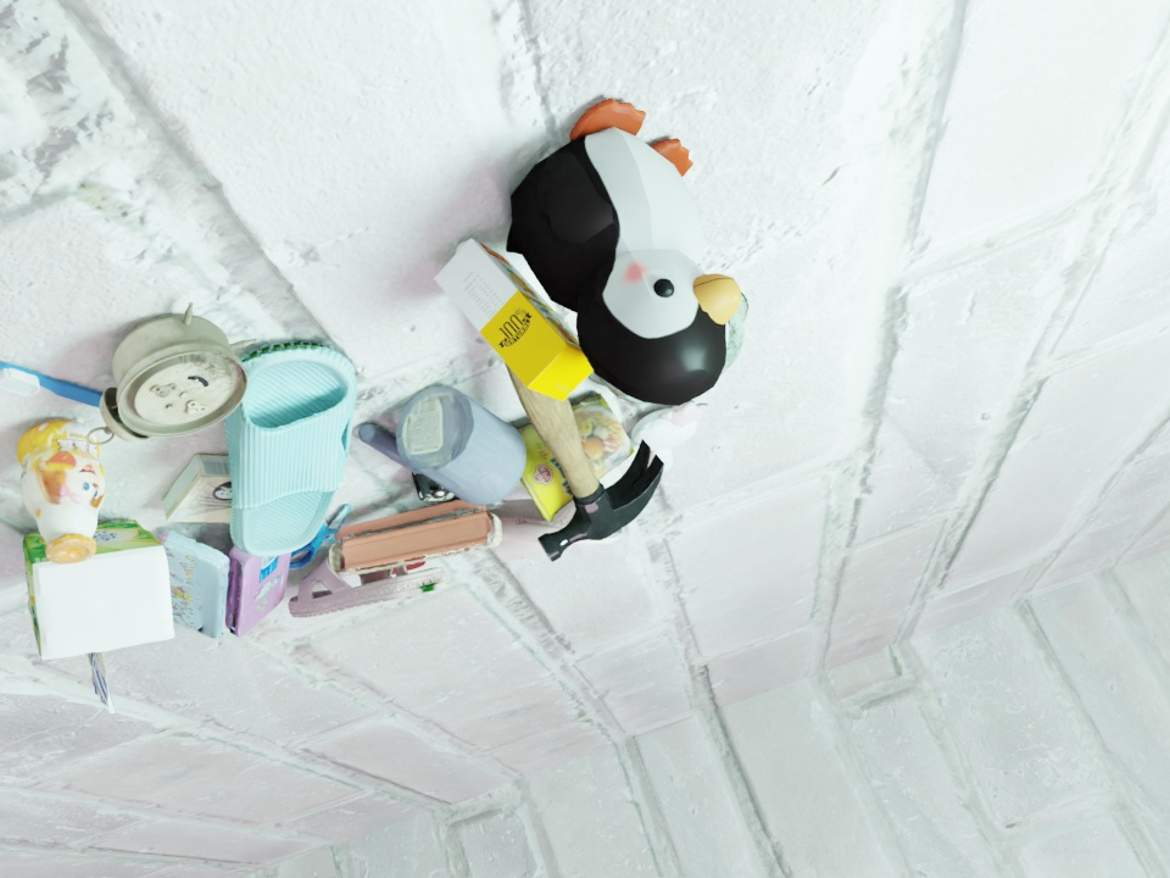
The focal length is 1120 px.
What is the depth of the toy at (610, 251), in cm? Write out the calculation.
Edges: (554, 151), (716, 383)
True size across the line of sight ≈ 18.9 cm
Size in pixels = √((716 - 554)² + (383 - 151)²) = 283 px
Depth = focal length × true size / size in pixels = 1120 × 18.9 / 283 = 74.8 cm
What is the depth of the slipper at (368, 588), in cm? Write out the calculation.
Edges: (289, 601), (444, 568)
True size across the line of sight ≈ 17.0 cm
Size in pixels = √((444 - 289)² + (601 - 568)²) = 158 px
Depth = focal length × true size / size in pixels = 1120 × 17.0 / 158 = 120.5 cm
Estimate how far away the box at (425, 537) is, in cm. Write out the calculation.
Edges: (333, 557), (499, 519)
True size across the line of sight ≈ 17.0 cm
Size in pixels = √((499 - 333)² + (557 - 519)²) = 170 px
Depth = focal length × true size / size in pixels = 1120 × 17.0 / 170 = 112.0 cm
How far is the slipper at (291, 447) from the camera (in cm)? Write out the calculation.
Edges: (302, 339), (271, 557)
True size across the line of sight ≈ 18.4 cm
Size in pixels = √((302 - 271)² + (557 - 339)²) = 220 px
Depth = focal length × true size / size in pixels = 1120 × 18.4 / 220 = 93.7 cm
